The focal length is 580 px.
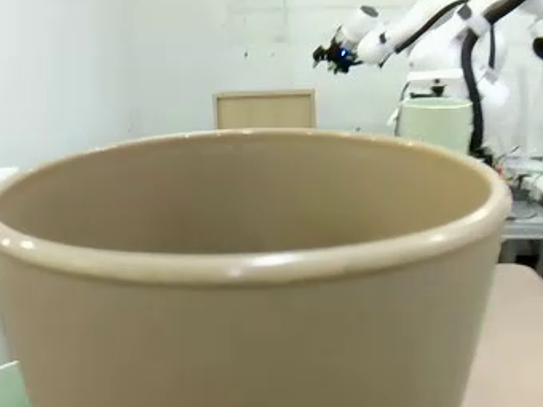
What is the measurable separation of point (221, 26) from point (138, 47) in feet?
1.79

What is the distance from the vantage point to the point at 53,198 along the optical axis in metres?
0.10

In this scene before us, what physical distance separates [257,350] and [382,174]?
0.206 feet

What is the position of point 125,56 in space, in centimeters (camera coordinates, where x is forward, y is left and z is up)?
(342.4, 87.7, 92.2)

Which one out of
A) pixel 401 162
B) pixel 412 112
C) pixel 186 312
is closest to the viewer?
pixel 186 312

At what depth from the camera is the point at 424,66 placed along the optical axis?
812 millimetres

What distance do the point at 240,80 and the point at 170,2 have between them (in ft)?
2.21

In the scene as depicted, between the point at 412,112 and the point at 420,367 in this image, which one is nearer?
the point at 420,367

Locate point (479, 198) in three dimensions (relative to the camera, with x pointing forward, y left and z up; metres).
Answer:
(0.083, -0.031, 0.001)

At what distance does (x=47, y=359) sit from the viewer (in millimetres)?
61

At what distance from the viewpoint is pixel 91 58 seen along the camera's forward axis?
9.423ft

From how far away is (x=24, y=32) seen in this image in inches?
85.05

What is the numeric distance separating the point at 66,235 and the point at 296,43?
363.4cm

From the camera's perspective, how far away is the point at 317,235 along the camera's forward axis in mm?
119

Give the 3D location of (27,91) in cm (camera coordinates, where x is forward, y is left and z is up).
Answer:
(220.2, 98.1, 47.9)

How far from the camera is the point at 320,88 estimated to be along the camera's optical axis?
3.40m

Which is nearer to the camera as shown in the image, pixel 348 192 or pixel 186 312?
pixel 186 312

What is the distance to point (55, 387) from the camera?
0.06 meters

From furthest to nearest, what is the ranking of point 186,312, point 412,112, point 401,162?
point 412,112
point 401,162
point 186,312

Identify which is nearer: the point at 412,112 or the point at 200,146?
the point at 200,146

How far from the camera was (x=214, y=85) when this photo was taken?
364.7 centimetres

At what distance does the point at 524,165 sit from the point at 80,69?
2247 millimetres
